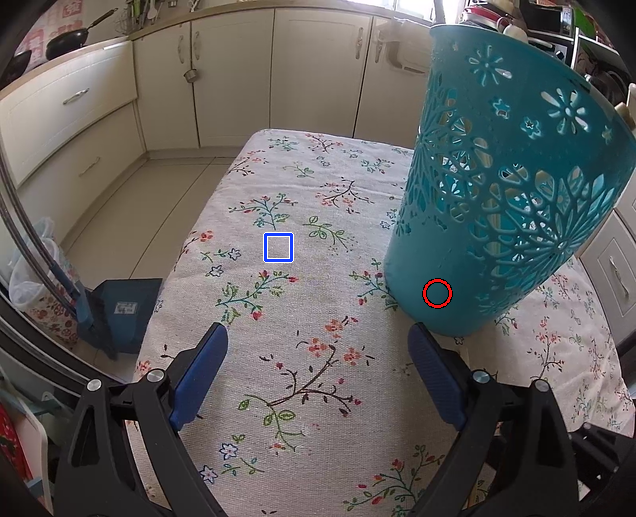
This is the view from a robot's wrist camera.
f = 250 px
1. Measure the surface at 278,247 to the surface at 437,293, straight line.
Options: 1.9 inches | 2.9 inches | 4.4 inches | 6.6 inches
4.4 inches
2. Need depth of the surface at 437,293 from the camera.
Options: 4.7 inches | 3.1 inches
4.7 inches
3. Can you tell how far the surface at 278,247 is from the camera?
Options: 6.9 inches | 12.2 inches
6.9 inches
